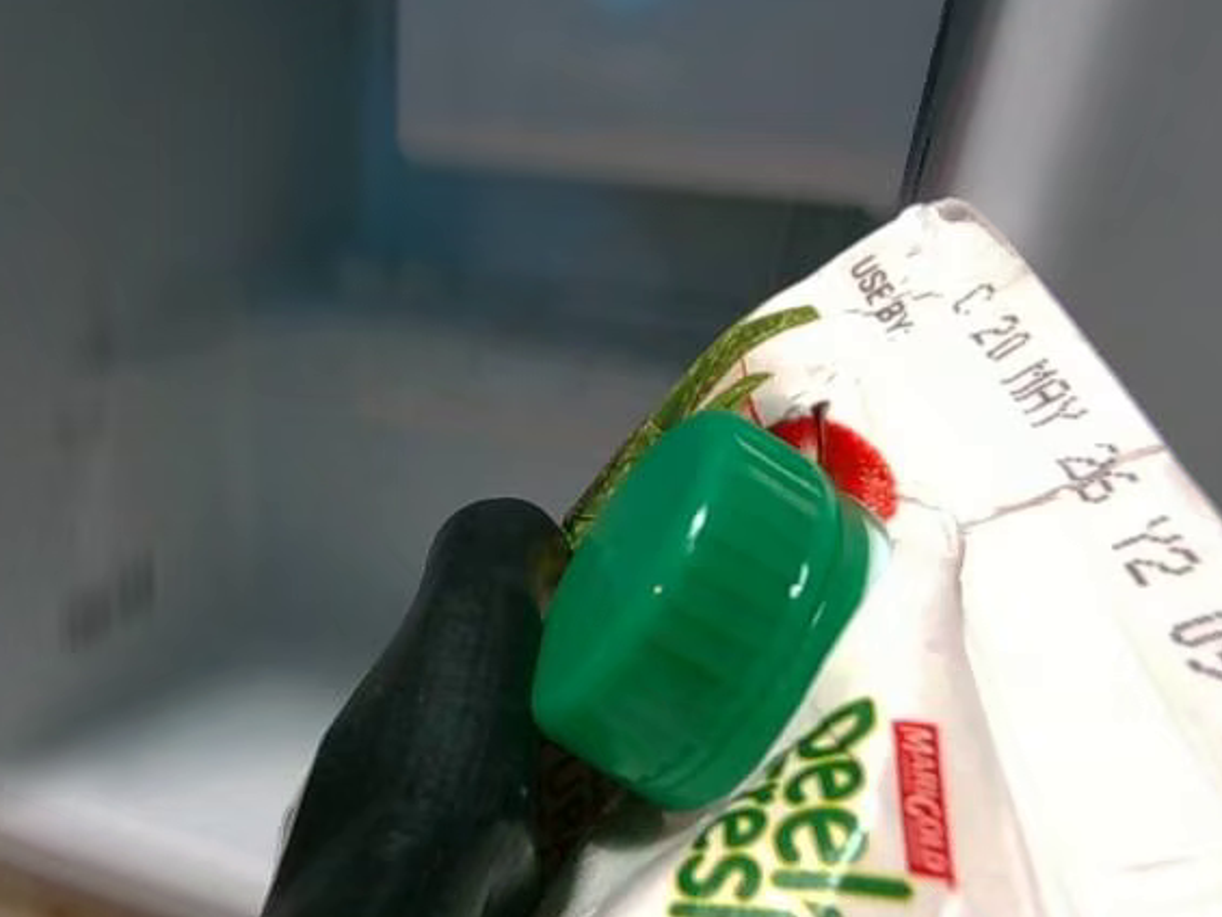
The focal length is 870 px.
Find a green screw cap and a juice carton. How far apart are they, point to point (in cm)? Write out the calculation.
Green screw cap: pixel (701, 602), depth ≈ 6.0 cm
Juice carton: pixel (905, 675), depth ≈ 6.1 cm
Gap across the image ≈ 1.5 cm
Depth gap = 6.1 - 6.0 = 0.1 cm
Total distance = √(gap across the image² + depth gap²) = √(1.5² + 0.1²) = 1.5 cm
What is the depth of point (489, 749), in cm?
6.2
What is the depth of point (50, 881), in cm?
38.7
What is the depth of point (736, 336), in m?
0.093
